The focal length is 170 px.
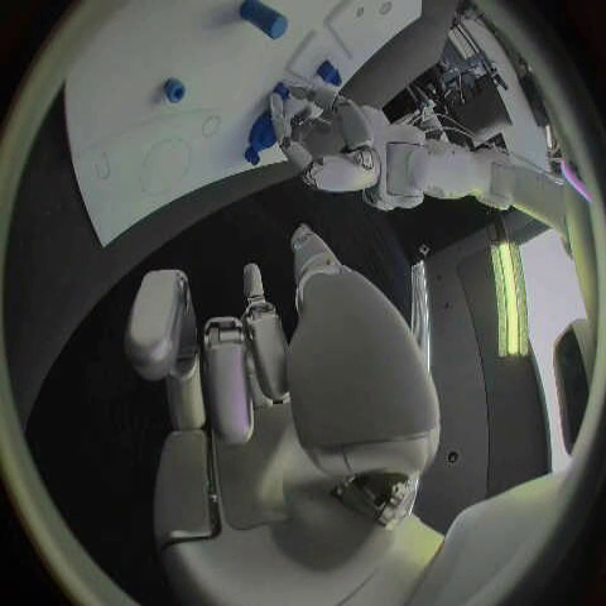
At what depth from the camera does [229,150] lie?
19.2 cm

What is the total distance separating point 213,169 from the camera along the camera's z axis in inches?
7.87

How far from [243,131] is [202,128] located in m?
0.069

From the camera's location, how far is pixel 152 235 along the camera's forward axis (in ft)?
0.636

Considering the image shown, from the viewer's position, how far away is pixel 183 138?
11.9 centimetres

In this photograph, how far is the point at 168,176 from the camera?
0.140 meters

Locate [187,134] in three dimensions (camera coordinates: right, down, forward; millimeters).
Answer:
(-115, -138, 119)

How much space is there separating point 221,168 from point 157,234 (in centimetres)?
13.1

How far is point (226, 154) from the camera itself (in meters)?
0.195

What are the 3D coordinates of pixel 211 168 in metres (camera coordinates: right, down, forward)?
(-0.125, -0.152, 0.194)

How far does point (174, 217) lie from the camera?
8.56 inches

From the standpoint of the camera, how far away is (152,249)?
0.215 meters

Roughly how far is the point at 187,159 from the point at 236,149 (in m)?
0.081

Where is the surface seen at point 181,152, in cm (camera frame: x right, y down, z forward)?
(-12.8, -13.1, 13.0)

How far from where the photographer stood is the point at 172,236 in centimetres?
24.7
